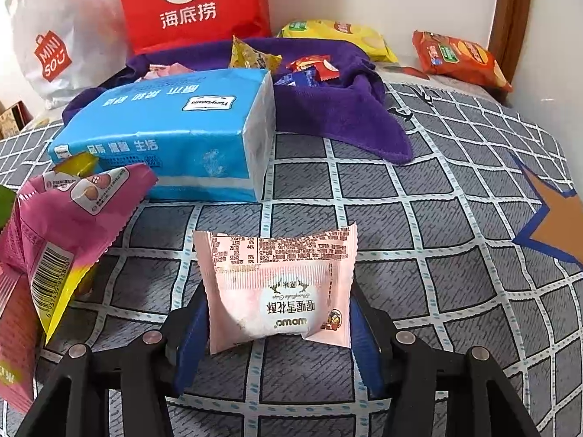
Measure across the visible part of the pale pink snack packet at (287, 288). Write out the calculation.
Physical span ≈ 5.8 cm
Edges: (206, 292), (350, 286)
Apparent span = sqrt((350 - 206)^2 + (292 - 286)^2) = 144 px
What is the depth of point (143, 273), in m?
0.13
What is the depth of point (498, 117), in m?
0.23
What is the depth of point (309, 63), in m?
0.25
